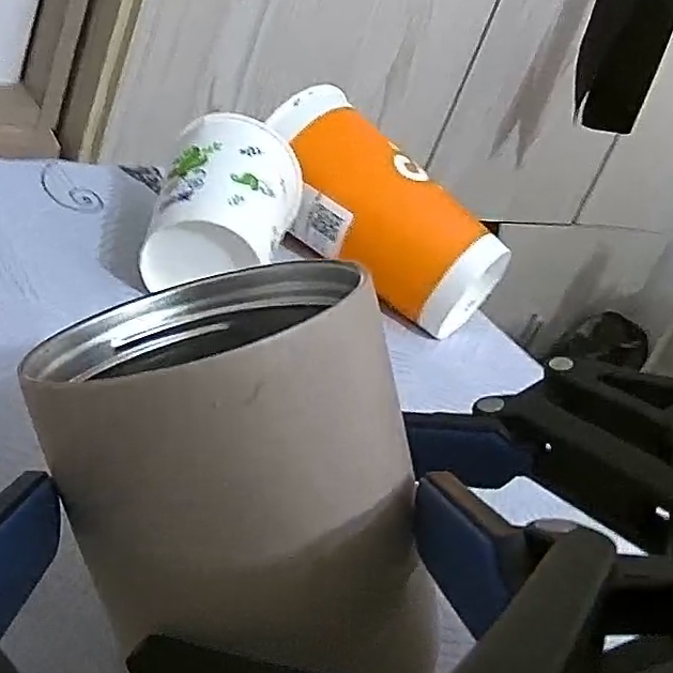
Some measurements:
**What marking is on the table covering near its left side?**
A dark spiral swirl

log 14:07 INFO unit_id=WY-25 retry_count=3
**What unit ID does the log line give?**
WY-25

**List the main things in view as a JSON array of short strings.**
["taupe tumbler", "orange and white paper cup", "white printed paper cup", "table with a white covering", "black and blue gripper fingers"]

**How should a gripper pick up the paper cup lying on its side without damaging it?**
Grip it gently around its sides so the thin paper doesn't get crushed.

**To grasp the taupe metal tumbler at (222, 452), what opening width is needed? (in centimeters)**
6.3 cm.

